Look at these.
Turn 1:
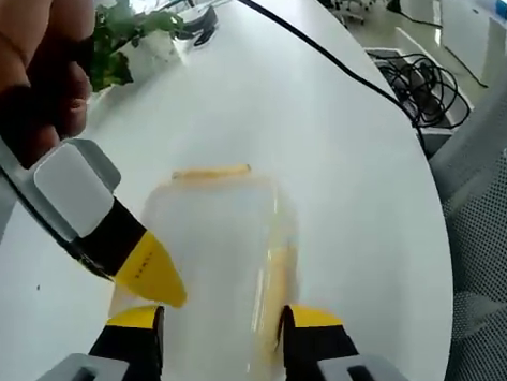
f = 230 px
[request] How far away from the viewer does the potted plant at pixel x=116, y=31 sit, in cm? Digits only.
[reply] 35.4
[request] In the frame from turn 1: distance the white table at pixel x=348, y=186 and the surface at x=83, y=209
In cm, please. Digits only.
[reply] 21.2
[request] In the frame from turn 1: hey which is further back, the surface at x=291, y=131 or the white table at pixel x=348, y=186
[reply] surface at x=291, y=131
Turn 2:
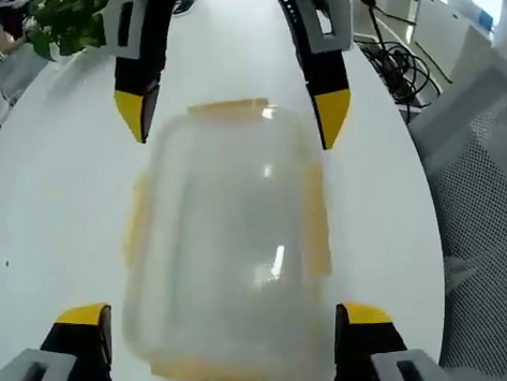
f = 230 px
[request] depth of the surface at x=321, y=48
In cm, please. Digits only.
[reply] 9.1
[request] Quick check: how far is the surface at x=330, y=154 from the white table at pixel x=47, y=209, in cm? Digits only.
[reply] 39.0
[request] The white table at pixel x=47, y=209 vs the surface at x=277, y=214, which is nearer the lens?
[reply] surface at x=277, y=214
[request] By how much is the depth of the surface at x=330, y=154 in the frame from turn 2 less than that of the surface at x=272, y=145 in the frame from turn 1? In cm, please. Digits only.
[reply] 4.9
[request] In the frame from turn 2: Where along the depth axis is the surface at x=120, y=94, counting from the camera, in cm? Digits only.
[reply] 11.2
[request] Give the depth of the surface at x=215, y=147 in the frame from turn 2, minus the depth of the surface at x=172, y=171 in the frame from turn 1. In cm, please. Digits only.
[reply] -6.1
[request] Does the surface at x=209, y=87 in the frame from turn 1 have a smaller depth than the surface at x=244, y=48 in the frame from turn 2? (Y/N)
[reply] N
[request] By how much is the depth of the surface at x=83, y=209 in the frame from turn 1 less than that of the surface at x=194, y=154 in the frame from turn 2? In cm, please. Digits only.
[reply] 17.5
